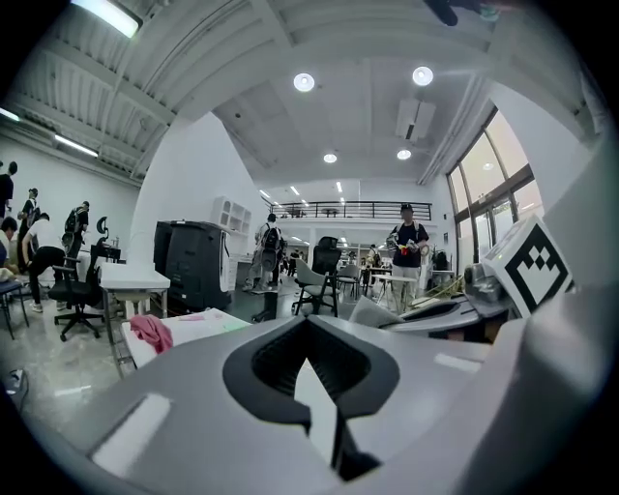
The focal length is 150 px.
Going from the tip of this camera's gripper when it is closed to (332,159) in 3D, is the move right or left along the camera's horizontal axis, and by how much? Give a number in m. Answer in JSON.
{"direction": "right", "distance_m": 1.095}

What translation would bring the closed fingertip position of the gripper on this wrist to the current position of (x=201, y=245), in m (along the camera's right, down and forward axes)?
(-1.038, -0.038, 1.186)

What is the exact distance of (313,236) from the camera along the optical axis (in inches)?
252.25

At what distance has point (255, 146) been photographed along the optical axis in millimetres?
5965

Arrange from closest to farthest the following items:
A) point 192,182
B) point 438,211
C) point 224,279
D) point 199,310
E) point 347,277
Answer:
point 199,310 < point 224,279 < point 192,182 < point 347,277 < point 438,211

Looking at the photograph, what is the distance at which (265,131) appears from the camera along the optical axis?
5092 mm

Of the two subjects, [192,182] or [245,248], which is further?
[245,248]

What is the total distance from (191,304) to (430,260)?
633.4 cm

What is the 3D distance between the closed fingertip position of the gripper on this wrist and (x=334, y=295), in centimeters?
153.5

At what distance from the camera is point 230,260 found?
8.425 ft

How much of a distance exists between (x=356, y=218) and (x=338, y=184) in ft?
7.318

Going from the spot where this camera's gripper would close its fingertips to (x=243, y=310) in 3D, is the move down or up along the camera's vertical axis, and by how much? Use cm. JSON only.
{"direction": "down", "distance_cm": 83.4}

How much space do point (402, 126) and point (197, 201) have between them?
5.852 meters

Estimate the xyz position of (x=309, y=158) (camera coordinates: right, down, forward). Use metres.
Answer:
(0.250, -4.143, 6.444)

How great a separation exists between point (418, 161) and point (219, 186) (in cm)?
752.7

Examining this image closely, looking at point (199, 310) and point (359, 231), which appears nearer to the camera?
point (199, 310)

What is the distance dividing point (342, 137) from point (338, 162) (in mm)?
1219

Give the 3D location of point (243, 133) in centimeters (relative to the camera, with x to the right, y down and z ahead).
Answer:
(-262.4, -477.3, 517.1)

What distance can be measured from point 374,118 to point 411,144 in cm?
189.2

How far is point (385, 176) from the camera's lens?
5.643 metres

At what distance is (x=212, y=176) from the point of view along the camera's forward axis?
98.25 inches

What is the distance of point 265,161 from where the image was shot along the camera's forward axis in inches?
275.86

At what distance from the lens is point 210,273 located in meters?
1.381

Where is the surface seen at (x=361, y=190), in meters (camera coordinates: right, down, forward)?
(2.729, -2.515, 6.445)

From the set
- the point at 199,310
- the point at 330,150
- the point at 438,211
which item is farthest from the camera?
the point at 330,150

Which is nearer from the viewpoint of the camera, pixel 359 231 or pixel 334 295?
pixel 334 295

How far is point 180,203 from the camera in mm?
1884
